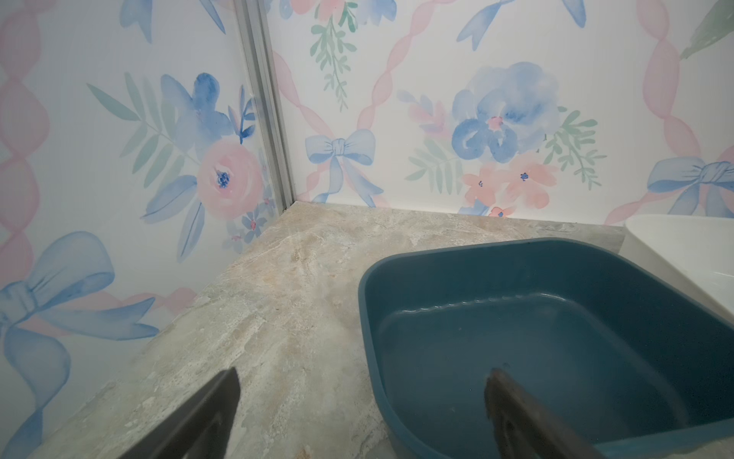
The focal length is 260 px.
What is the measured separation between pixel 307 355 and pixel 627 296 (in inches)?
11.87

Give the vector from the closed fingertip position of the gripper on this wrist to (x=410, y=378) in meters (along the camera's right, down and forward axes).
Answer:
(0.042, 0.064, 0.125)

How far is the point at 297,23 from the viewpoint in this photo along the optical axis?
0.421m

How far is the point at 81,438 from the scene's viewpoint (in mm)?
193

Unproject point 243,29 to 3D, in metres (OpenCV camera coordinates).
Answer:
(-0.188, -0.306, 0.410)

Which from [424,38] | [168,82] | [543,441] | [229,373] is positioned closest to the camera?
[543,441]

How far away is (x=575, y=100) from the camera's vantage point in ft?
1.237

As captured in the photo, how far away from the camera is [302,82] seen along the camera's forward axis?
1.516ft

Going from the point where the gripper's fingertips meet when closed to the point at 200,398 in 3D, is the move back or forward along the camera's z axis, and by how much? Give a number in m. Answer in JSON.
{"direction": "back", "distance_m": 0.018}

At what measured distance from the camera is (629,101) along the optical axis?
0.362 m

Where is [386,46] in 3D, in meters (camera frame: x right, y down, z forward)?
(0.040, -0.278, 0.406)

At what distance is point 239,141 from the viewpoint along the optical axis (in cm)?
43.7

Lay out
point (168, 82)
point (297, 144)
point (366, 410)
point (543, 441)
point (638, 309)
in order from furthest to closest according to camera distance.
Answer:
point (297, 144) → point (168, 82) → point (638, 309) → point (366, 410) → point (543, 441)

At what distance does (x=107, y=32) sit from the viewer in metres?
0.253

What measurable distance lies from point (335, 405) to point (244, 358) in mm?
99

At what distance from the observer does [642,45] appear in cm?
33.5

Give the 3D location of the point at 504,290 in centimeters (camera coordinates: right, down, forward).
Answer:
(15.8, 5.7, 28.3)

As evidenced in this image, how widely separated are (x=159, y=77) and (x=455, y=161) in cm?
43.6

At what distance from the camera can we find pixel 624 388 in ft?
0.655

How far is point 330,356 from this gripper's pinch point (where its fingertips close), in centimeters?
15.9

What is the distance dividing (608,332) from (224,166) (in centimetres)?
51.6

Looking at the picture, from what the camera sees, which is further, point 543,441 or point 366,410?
point 366,410

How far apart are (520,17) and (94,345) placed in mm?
633

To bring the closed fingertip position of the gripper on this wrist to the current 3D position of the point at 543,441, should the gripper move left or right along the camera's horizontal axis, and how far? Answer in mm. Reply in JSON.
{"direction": "right", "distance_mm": 46}

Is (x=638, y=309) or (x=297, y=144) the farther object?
(x=297, y=144)

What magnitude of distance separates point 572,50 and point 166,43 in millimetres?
527

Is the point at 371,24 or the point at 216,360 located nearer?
the point at 216,360
